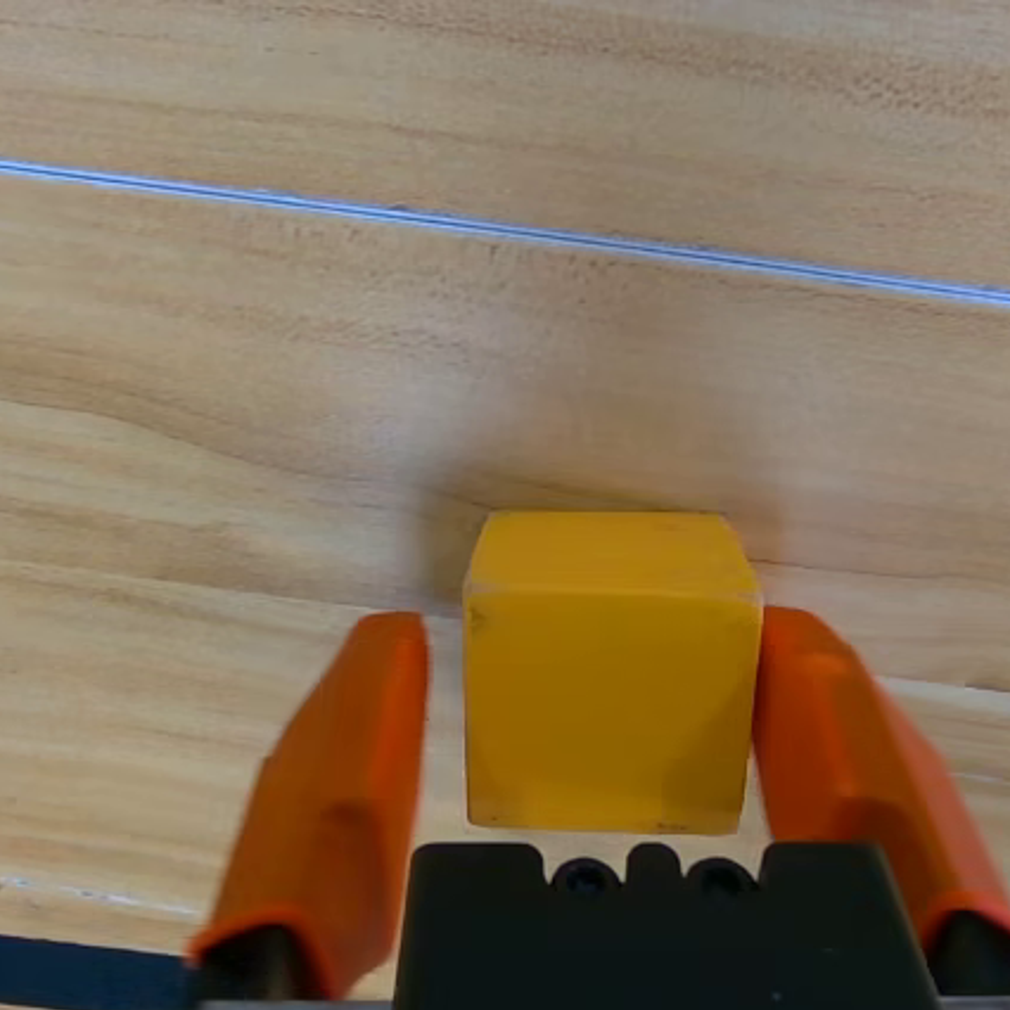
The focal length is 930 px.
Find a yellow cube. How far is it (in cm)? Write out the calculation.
Location: (612, 627)
Opposite edges: (465, 673), (755, 673)
Size in the image = 755 - 465 = 290 px
Real size ≈ 3.9 cm
Distance = focal length * real size / size in the image = 930 * 3.9 / 290 = 12.5 cm
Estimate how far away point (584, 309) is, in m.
0.146
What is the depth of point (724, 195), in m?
0.139
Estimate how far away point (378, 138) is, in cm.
13.8
